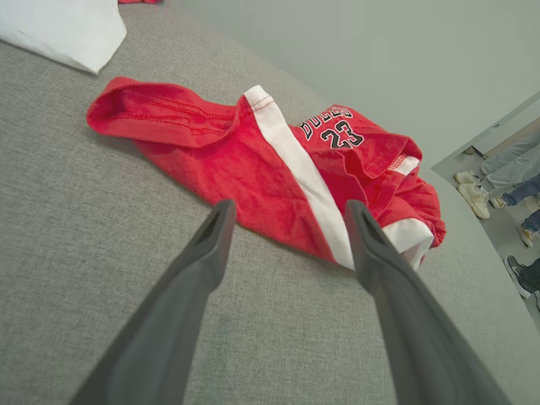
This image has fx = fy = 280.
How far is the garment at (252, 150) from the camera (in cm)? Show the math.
Real size ≈ 27.3 cm
Edges: (103, 91), (445, 227)
Size in pixels = √((445 − 103)² + (227 − 91)²) = 368 px
Distance = focal length × real size / size in pixels = 280 × 27.3 / 368 = 20.8 cm
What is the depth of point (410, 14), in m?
0.59
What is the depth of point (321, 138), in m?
0.24
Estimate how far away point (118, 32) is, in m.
0.22
